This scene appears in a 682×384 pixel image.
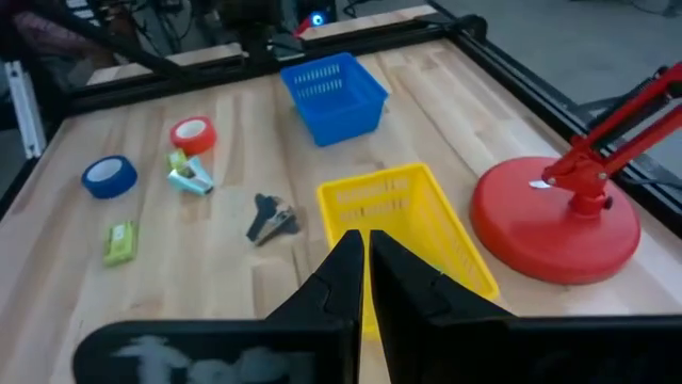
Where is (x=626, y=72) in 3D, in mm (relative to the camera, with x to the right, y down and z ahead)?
(1553, -644, 1843)

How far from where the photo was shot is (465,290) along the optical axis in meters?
0.069

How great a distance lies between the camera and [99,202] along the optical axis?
1.429ft

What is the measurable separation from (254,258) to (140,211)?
173 mm

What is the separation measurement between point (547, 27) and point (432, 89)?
7.803 feet

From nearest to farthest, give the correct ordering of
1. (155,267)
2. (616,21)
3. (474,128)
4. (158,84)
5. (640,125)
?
(640,125), (155,267), (474,128), (158,84), (616,21)

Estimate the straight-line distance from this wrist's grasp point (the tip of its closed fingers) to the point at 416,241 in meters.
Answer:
0.247

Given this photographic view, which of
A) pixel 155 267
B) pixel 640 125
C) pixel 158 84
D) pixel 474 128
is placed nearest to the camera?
pixel 640 125

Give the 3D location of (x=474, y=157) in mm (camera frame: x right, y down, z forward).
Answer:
(167, -42, 421)

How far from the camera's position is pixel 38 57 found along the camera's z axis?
54.0 centimetres

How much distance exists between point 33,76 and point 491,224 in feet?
2.290

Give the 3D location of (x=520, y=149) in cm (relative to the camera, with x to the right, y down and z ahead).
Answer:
(22.4, -5.1, 42.3)

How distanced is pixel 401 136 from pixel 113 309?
379 mm

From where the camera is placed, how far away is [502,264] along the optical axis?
1.048 feet

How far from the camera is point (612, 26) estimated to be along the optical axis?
2213 millimetres

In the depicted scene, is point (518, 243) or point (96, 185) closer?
point (518, 243)

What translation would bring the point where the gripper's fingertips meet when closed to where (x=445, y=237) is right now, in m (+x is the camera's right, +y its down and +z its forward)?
(0.086, 0.022, 0.201)

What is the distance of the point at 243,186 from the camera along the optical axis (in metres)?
0.429

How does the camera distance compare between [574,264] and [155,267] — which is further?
[155,267]

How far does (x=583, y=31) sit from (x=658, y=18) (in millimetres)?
497

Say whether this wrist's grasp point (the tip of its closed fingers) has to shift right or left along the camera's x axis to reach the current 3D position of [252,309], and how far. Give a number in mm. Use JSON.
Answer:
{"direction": "left", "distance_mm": 89}

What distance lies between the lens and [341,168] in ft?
1.424

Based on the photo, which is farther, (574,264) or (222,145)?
(222,145)

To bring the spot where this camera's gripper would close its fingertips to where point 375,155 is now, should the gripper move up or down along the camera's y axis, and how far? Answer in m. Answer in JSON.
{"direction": "up", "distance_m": 0.065}

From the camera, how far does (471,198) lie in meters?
0.374

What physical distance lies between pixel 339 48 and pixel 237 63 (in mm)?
191

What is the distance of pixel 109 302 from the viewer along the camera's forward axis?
33.3cm
